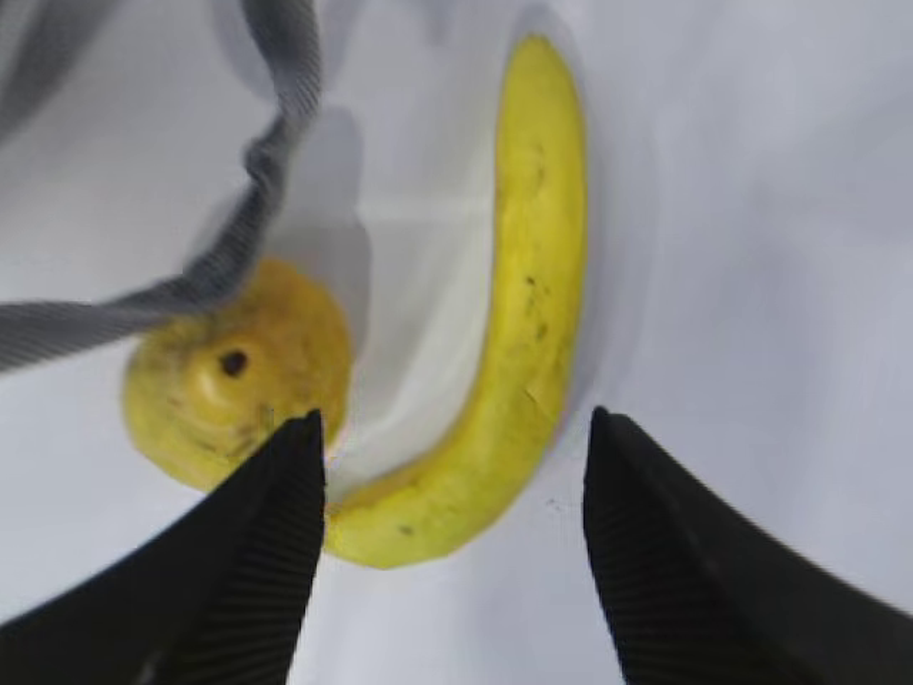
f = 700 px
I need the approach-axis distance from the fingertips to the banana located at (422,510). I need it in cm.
10.0 centimetres.
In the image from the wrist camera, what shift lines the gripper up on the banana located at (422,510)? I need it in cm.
Left by 0.9 centimetres, then down by 9.4 centimetres.
